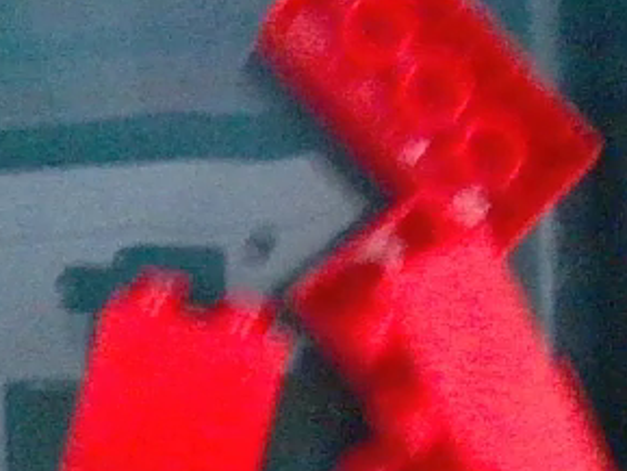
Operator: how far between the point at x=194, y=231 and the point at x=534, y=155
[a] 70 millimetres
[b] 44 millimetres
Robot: a
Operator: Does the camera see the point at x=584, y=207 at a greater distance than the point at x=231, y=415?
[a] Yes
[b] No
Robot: a
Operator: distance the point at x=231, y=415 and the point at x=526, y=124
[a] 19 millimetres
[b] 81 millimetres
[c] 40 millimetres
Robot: b
